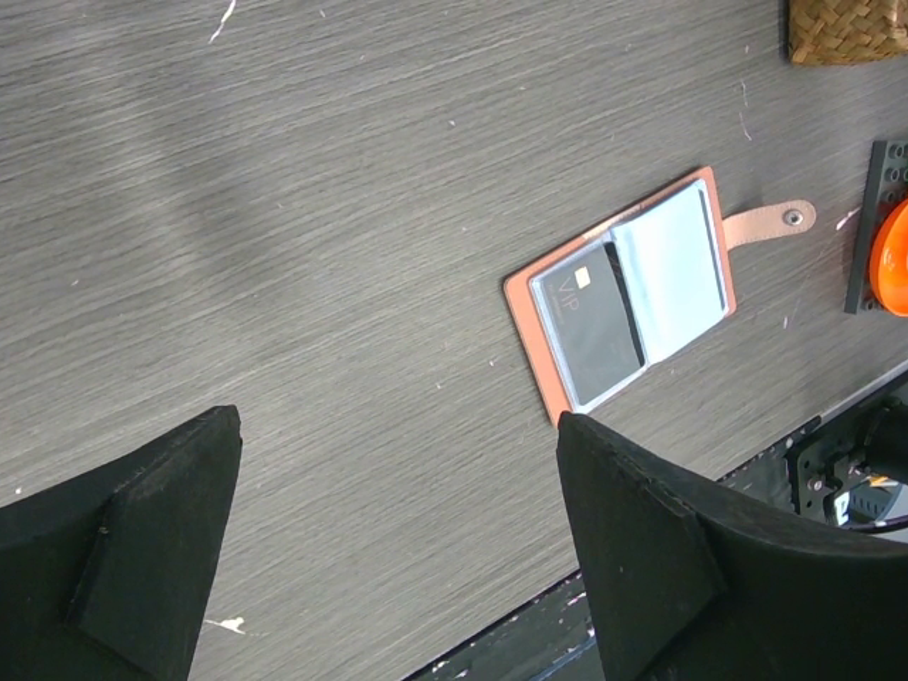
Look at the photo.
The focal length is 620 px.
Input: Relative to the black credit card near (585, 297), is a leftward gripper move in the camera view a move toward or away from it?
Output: away from
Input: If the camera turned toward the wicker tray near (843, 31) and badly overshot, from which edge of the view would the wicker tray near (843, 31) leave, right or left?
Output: left
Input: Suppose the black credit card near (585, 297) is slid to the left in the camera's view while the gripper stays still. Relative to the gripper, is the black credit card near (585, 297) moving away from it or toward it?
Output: toward it
